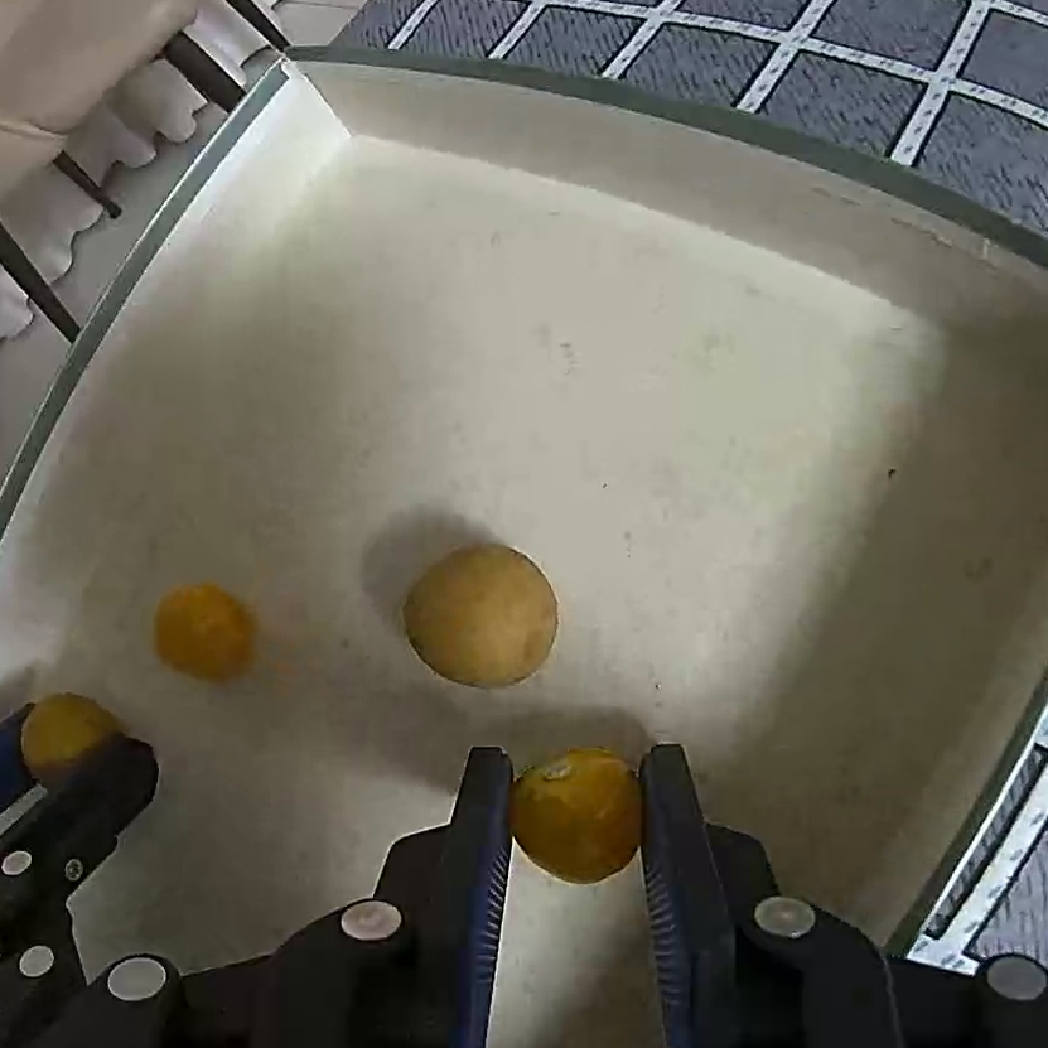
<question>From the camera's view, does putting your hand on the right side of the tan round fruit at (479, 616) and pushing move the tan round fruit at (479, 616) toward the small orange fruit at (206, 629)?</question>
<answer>yes</answer>
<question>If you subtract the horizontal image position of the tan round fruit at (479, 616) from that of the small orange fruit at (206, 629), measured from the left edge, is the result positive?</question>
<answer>no</answer>
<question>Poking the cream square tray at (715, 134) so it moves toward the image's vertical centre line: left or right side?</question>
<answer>right</answer>
